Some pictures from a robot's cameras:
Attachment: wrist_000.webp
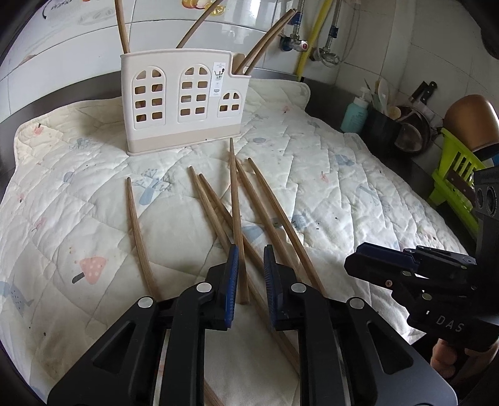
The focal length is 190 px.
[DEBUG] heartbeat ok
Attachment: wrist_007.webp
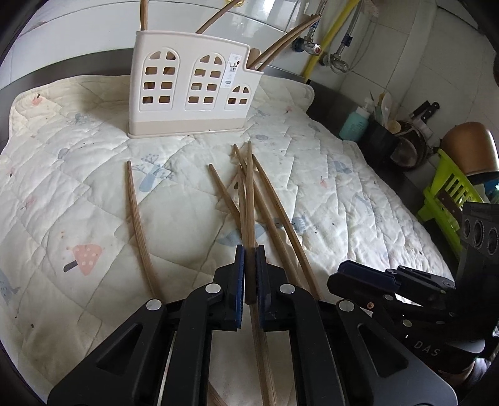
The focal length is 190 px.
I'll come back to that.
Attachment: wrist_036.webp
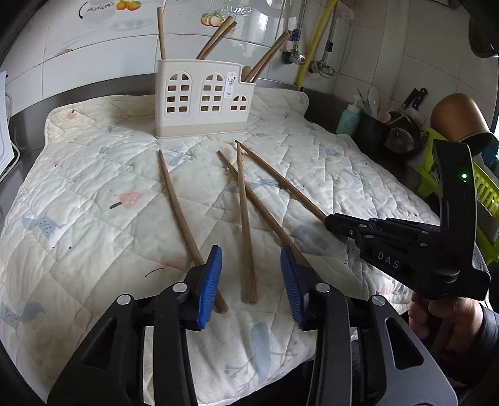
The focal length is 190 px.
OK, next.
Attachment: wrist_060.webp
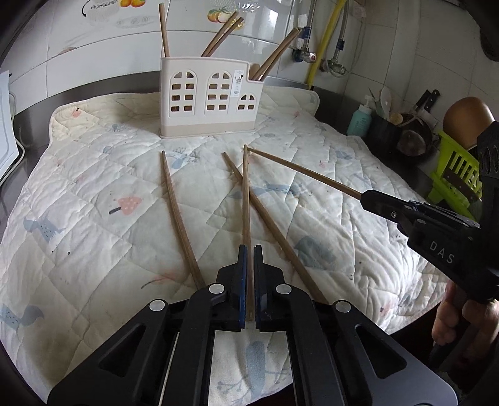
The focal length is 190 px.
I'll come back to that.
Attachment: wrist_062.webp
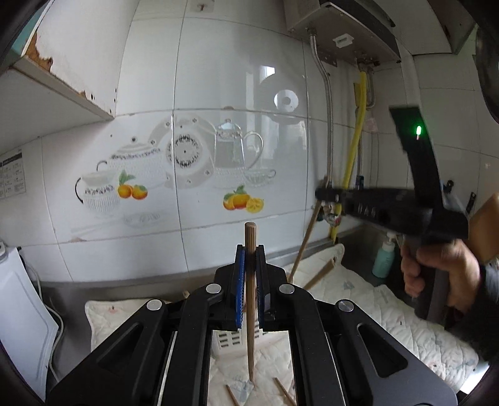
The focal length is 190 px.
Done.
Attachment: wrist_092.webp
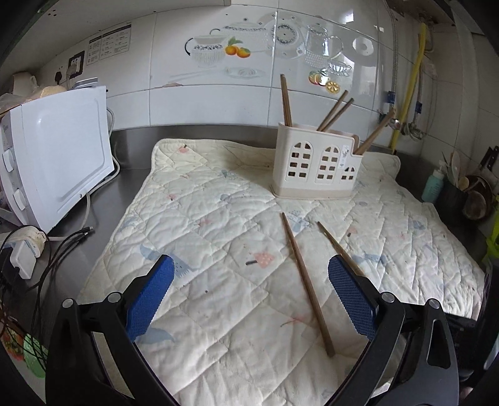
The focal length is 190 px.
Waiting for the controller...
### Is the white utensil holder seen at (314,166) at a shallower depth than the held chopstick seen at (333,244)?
No

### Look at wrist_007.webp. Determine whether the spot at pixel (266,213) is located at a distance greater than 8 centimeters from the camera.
Yes

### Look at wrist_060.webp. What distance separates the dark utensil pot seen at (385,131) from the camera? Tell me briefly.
Close to 44.7 centimeters.

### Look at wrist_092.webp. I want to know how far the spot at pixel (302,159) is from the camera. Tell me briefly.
I'd estimate 34.6 centimeters.

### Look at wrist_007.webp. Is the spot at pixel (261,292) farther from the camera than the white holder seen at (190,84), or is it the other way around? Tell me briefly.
The farther one is the white holder seen at (190,84).

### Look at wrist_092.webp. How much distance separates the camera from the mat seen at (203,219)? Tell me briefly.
The mat seen at (203,219) sits about 30.3 centimeters away.

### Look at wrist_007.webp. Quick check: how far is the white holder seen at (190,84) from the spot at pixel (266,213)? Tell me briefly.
Looks like 18.3 centimeters.

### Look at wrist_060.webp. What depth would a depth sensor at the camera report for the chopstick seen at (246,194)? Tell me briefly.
I'd say 20.8 centimeters.

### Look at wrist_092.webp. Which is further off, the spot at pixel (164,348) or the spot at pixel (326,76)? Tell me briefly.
The spot at pixel (326,76) is further away.

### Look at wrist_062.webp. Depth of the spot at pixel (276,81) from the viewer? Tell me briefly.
Roughly 39.9 centimeters.

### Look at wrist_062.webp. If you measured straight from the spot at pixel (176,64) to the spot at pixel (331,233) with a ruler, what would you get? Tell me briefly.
They're about 63.7 centimeters apart.

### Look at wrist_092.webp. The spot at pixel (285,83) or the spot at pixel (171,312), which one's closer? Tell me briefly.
The nearer one is the spot at pixel (171,312).

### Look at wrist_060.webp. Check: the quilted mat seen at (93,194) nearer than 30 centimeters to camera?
Yes

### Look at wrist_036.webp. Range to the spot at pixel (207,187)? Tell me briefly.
Roughly 21.7 centimeters from the viewpoint.

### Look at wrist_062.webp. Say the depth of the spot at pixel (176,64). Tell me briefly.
30.0 centimeters from the camera.

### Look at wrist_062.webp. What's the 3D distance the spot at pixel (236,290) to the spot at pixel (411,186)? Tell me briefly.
Estimated: 68.2 centimeters.

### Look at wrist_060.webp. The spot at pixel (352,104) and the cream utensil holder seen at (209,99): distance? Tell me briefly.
Somewhere around 57.4 centimeters.

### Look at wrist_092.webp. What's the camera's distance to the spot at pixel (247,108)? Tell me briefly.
Depth: 46.2 centimeters.

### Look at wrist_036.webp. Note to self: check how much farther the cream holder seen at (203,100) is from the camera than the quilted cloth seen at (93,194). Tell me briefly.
Estimated 12.9 centimeters.

